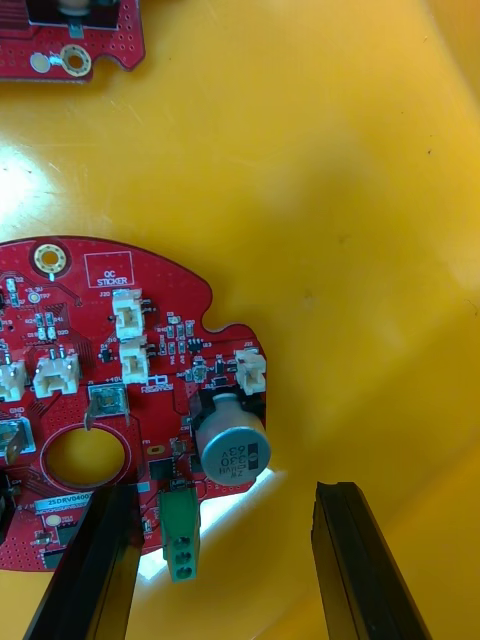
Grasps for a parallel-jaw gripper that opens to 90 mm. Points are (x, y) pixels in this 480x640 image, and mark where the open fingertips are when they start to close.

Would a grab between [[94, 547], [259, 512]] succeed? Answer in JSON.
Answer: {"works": true}

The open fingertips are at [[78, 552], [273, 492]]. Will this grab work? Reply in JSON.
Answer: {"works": true}

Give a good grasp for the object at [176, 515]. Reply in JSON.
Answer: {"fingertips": [[118, 537], [235, 518]]}

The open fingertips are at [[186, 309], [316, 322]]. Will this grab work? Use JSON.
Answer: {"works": false, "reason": "misses"}

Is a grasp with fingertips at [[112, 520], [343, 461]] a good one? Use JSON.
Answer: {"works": false, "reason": "slips"}

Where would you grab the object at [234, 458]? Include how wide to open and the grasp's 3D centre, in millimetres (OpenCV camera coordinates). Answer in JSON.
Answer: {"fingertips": [[125, 441], [324, 402]], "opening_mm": 52, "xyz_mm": [0, 28, 100]}

